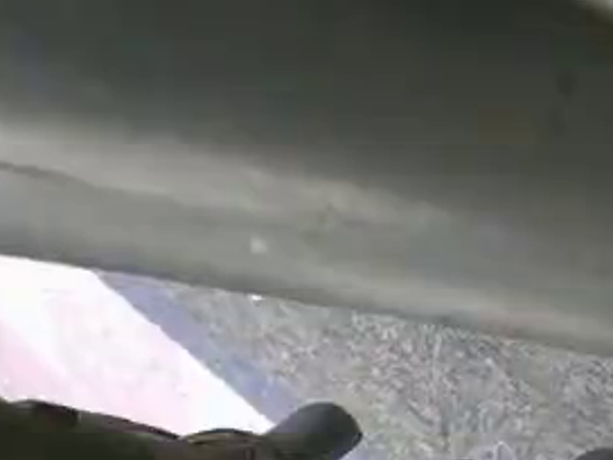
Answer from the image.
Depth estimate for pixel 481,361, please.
Pixel 481,361 appears at a camera distance of 103.0 cm.
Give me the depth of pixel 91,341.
The depth of pixel 91,341 is 187.0 cm.
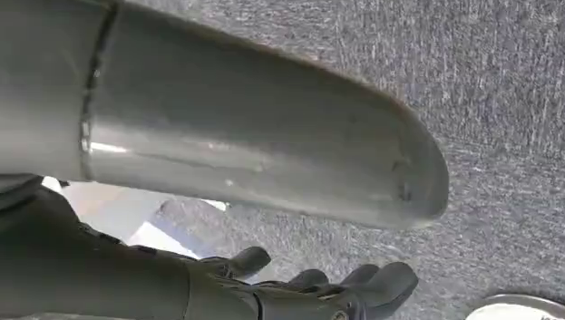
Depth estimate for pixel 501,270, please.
Pixel 501,270 appears at a camera distance of 69.4 cm.
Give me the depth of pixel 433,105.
The depth of pixel 433,105 is 66.0 cm.
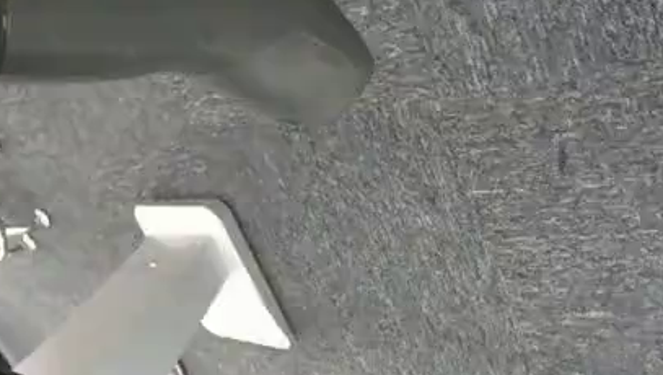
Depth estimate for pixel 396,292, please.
Pixel 396,292 appears at a camera distance of 104.3 cm.
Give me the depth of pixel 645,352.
The depth of pixel 645,352 is 80.0 cm.
